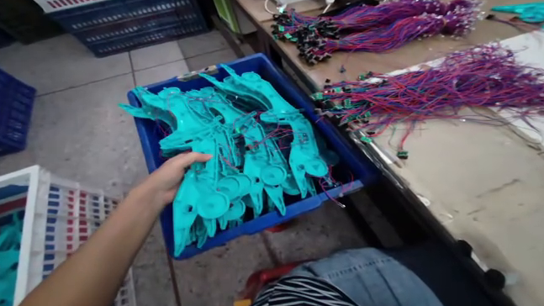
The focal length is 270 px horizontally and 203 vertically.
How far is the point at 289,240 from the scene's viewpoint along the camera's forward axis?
1022 millimetres

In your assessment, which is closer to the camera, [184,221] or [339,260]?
[184,221]

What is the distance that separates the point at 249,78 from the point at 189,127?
0.24m

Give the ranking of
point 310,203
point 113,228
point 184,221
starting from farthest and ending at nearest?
point 310,203 → point 184,221 → point 113,228

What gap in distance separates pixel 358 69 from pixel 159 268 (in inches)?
42.82

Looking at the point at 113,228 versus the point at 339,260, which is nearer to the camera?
the point at 113,228

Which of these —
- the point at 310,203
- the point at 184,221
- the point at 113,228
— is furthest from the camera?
the point at 310,203

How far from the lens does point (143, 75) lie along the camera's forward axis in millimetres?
1519

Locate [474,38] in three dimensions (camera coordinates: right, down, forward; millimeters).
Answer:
(400, -298, 485)

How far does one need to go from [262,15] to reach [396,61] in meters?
0.36

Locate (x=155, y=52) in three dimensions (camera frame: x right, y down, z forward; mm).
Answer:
(-741, -837, 1579)

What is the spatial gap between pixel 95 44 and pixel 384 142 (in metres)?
1.94

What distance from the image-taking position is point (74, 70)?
1.67 m

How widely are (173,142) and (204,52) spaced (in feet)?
4.46

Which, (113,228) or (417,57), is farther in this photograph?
(417,57)

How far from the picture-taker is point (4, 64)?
5.638 feet

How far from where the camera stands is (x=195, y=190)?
15.49 inches

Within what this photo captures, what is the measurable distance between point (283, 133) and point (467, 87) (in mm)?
319

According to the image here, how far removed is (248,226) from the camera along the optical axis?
1.451ft

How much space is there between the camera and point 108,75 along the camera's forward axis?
5.024 ft

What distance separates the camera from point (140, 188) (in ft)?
1.18

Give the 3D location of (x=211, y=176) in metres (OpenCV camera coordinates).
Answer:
(-0.088, 0.042, 0.399)

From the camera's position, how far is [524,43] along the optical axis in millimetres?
468
